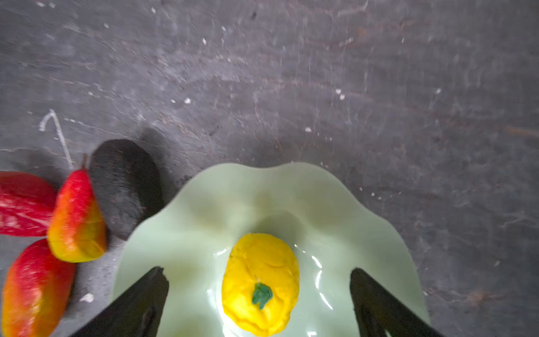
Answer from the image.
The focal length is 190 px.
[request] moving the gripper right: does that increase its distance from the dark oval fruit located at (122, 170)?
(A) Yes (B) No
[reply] (A)
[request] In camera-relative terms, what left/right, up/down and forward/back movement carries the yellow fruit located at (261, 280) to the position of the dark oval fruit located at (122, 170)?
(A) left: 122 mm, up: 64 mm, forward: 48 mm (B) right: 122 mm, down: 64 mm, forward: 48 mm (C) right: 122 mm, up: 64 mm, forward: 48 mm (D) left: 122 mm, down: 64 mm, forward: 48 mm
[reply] (A)
